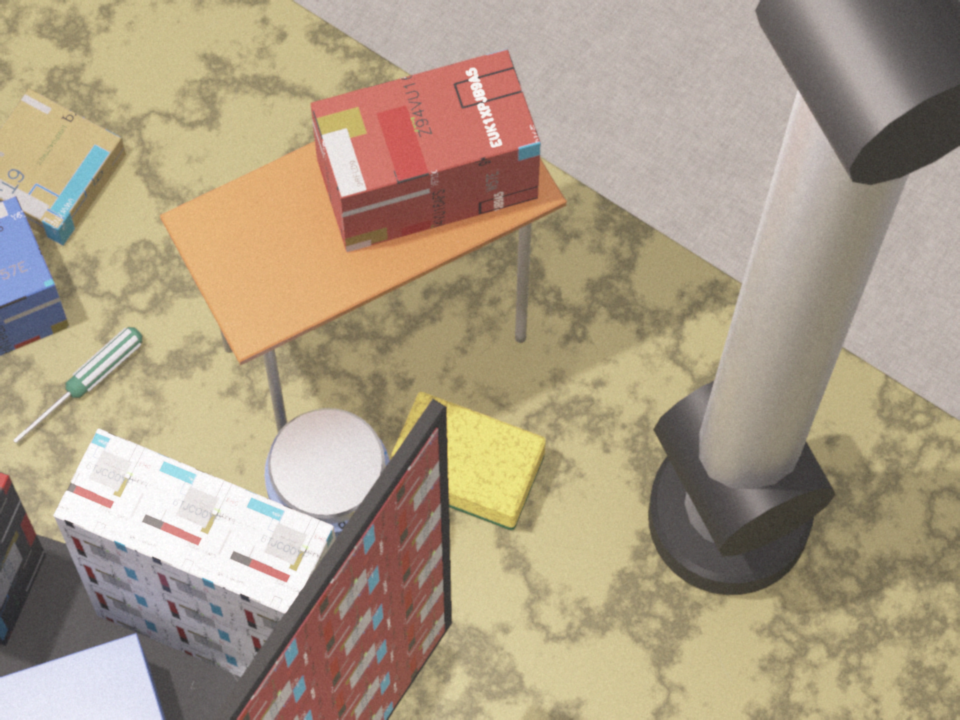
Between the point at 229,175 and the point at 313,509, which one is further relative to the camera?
the point at 229,175

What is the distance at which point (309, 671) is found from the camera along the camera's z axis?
1.378 metres

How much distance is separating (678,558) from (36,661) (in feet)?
1.364

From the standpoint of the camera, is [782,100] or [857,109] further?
[782,100]

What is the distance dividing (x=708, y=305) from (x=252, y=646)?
15.93 inches

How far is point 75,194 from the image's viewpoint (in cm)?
191.1

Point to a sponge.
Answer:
(485, 462)

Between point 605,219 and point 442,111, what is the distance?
32.1cm

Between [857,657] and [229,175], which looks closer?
[857,657]

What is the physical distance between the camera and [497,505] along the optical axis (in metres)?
1.825

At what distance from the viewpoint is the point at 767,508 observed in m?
1.701

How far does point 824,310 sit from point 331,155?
324 mm

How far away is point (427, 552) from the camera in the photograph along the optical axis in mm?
1488

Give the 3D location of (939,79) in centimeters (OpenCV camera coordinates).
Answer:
(19.6, -12.0, 121.4)

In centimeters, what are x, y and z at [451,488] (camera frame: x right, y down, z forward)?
(-1.8, 8.3, 183.0)

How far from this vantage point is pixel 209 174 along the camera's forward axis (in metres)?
1.947

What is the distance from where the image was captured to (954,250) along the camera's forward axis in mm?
2927

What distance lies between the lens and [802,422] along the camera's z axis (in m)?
1.618
